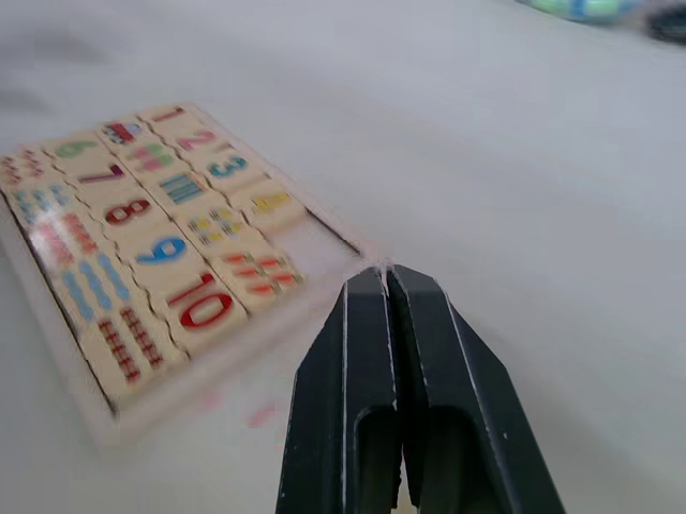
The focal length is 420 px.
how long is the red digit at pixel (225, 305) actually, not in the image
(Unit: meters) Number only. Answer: 0.021
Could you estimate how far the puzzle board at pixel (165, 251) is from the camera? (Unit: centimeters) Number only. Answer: 18.6
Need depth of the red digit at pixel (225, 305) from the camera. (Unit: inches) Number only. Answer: 6.5
